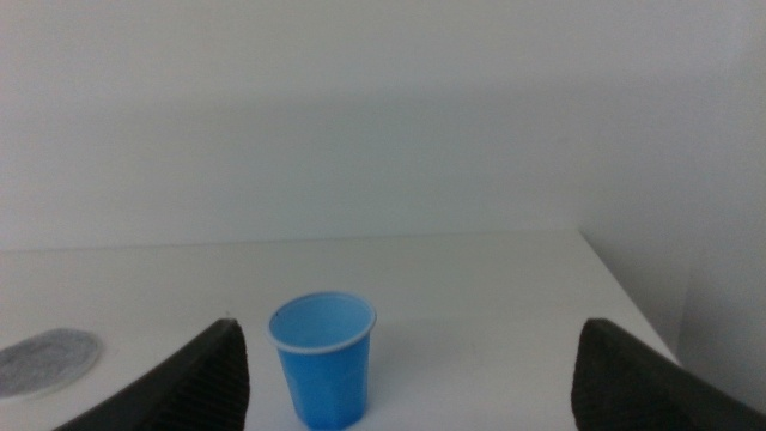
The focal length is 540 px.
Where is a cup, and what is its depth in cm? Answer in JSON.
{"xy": [323, 358], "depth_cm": 33.2}
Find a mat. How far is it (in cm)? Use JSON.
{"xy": [49, 362], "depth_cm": 45.9}
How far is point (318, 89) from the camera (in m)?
0.595
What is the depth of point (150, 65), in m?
0.588
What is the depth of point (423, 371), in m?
0.418
